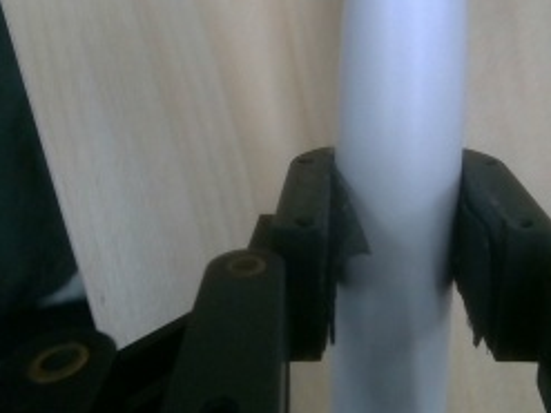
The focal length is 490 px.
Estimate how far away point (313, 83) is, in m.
0.134
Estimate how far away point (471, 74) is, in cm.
13.6
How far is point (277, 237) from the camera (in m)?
0.073
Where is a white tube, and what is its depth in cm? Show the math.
Pixel: (398, 148)
Opposite edges: (337, 151), (459, 157)
Apparent size = √((459 − 337)² + (157 − 151)²) = 122 px
True size ≈ 2.2 cm
Distance = focal length × true size / apparent size = 490 × 2.2 / 122 = 8.8 cm
